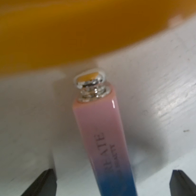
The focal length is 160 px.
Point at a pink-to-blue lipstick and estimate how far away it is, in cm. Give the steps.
Position in the image: (106, 152)
Opposite edges: (86, 150), (125, 141)
Apparent span = sqrt((125 - 86)^2 + (150 - 141)^2) = 40 px
Actual span: about 2.0 cm
Distance = focal length * actual span / apparent span = 160 * 2.0 / 40 = 8.0 cm
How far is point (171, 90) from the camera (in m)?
0.09
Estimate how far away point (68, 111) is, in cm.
9.0
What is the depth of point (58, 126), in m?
0.09
